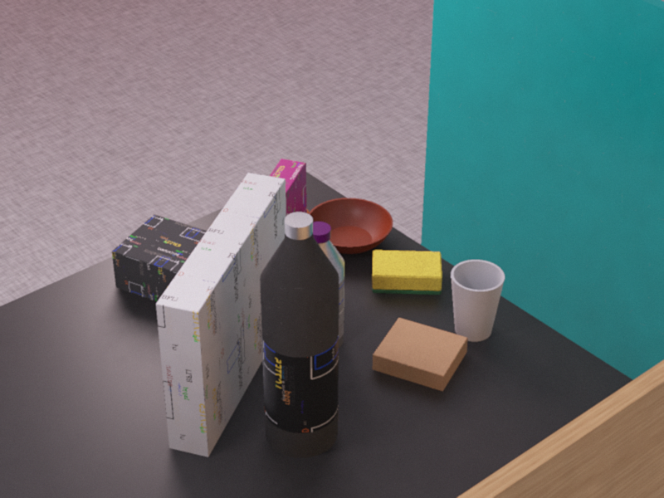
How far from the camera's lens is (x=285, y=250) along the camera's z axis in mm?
1417

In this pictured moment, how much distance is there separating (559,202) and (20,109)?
2234 mm

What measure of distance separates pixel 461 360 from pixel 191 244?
40.5 centimetres

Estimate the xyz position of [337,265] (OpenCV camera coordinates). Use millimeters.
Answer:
(7, 20, 1645)

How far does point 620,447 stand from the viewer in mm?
1255

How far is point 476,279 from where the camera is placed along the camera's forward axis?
173.6cm

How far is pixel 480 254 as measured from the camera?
7.439 ft

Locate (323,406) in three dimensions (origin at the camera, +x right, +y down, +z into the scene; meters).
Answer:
(-0.010, 0.182, 1.516)

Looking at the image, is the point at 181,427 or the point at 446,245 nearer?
the point at 181,427

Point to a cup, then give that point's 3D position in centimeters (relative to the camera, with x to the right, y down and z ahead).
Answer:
(476, 297), at (18.5, 6.2, 167.7)

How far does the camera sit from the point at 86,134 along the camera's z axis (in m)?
3.742

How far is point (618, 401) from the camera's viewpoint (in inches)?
48.39

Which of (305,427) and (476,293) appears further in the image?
(476,293)

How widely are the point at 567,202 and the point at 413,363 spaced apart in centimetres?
52.4

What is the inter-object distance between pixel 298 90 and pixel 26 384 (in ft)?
7.923

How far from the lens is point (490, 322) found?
5.637 ft

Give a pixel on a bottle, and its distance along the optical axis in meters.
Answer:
[300,344], 1.451 meters

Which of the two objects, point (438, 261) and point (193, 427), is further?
point (438, 261)

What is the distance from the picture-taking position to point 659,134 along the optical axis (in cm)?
185.1
